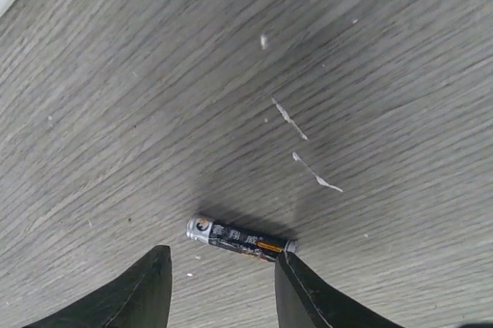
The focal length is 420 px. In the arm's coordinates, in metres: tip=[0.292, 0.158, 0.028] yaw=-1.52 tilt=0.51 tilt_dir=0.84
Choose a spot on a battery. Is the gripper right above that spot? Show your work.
Battery: pixel (209, 231)
Where the gripper would land: (235, 240)
Gap right in the picture ≈ -0.011 m
Gap up in the picture ≈ 0.002 m
Picture right, in the arm's axes = (cos(yaw), sin(yaw)) = (cos(-1.52), sin(-1.52)) = (0.051, -0.999)
Picture up, in the arm's axes = (-sin(yaw), cos(yaw)) = (0.999, 0.051)
Move = gap right × picture right + gap up × picture up = -0.011 × (0.051, -0.999) + 0.002 × (0.999, 0.051) = (0.001, 0.011) m
Target = tip + move = (0.292, 0.158) + (0.001, 0.011) = (0.293, 0.169) m
Length of the move = √(0.001² + 0.011²) = 0.011 m
Lined up (within 0.02 m)? 0.011 < 0.02, so yes
